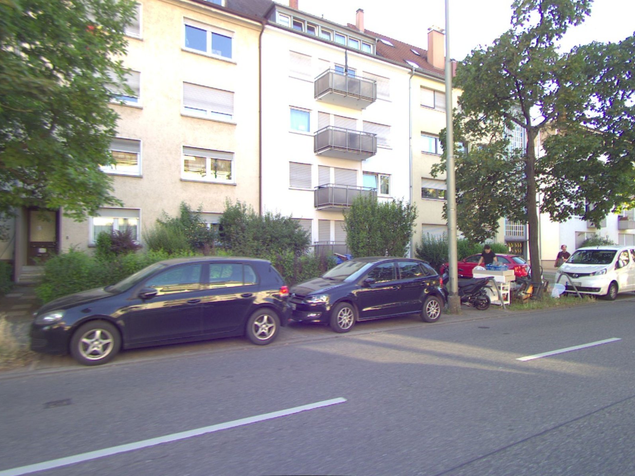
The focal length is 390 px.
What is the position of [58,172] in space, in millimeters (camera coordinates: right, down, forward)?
(-5181, -1258, 7710)

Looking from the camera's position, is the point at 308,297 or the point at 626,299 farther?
the point at 626,299

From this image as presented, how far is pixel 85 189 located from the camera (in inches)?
315

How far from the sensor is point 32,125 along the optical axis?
8455mm

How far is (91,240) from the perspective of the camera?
1510 centimetres

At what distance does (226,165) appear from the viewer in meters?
18.3

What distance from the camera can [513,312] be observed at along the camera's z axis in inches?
401

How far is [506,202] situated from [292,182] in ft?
32.8

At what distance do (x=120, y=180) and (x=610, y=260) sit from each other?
1844cm

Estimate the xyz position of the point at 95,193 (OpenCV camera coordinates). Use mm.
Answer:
(-4769, -910, 8275)

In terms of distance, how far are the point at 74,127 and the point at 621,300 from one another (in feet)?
52.5

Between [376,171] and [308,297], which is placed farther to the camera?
[376,171]

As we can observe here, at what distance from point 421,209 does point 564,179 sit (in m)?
8.83

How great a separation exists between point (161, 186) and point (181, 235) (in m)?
2.44

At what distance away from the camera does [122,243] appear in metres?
13.8

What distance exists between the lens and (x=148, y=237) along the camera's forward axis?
48.6 ft

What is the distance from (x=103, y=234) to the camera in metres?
13.8

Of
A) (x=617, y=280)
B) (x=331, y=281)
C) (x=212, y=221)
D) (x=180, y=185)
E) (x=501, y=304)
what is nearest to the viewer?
(x=331, y=281)

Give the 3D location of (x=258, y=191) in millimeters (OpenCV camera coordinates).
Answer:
(-2840, -2134, 18610)

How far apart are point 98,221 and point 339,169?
11.9 m

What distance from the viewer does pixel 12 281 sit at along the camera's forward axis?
13.1 m

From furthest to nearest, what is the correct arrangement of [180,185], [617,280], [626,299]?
[180,185] > [617,280] > [626,299]

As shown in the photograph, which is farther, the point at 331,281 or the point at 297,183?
the point at 297,183
